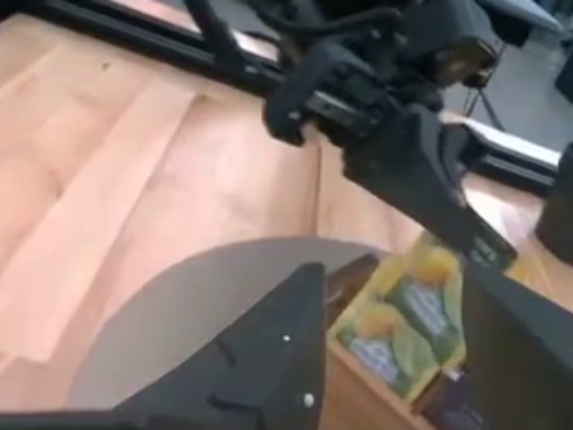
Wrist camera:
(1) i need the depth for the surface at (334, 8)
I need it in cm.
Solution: 36.1 centimeters.
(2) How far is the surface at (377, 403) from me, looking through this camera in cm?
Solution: Depth: 30.3 centimeters.
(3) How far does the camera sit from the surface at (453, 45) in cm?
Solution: About 33.1 centimeters from the camera.
